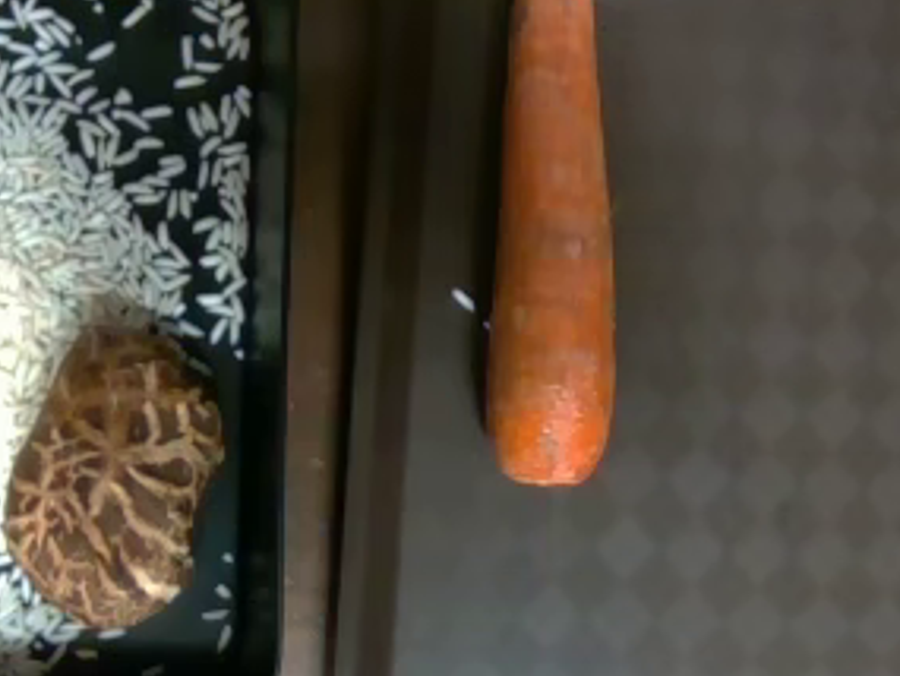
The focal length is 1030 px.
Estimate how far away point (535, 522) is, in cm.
25.0
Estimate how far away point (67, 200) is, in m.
0.232
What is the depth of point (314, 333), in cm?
24.2
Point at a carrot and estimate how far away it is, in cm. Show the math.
Location: (551, 383)
Edge pixels: (502, 192), (606, 199)
Size in pixels = √((606 - 502)² + (199 - 192)²) = 104 px
Actual size ≈ 2.3 cm
Distance from the camera = focal length · actual size / size in pixels = 1030 · 2.3 / 104 = 22.8 cm
